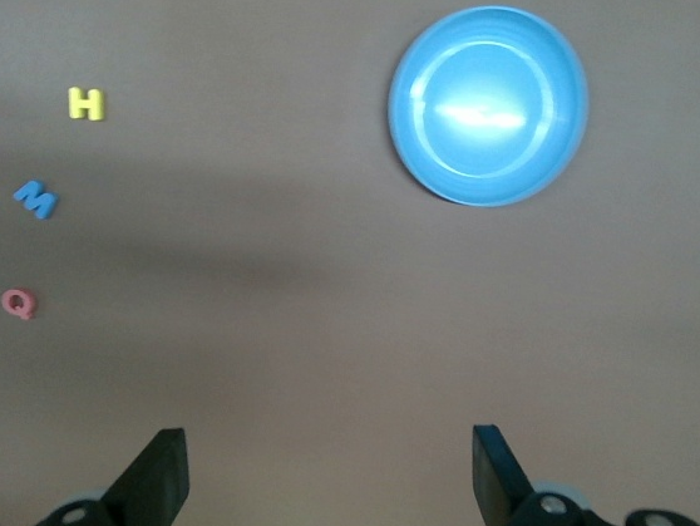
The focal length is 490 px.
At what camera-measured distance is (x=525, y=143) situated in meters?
0.511

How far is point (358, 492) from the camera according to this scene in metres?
0.622

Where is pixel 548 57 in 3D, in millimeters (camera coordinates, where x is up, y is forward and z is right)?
(210, 484, 203)

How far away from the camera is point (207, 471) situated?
0.621 m

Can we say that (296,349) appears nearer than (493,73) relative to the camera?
No

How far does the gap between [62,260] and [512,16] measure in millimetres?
555

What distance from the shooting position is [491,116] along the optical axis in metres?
0.506

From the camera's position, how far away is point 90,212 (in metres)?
0.548

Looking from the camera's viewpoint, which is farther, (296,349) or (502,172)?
(296,349)

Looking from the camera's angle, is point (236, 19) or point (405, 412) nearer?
point (236, 19)

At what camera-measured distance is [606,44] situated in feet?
1.607

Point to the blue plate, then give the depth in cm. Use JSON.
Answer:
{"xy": [488, 103], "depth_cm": 50.3}

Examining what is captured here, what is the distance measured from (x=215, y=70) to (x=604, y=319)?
0.517 metres

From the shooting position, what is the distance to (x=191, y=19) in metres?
0.498

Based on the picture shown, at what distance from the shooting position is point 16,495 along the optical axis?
0.638m

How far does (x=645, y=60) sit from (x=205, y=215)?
50.0 centimetres

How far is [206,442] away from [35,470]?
226 mm

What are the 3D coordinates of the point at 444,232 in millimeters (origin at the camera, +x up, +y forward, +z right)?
(34, 542, 106)
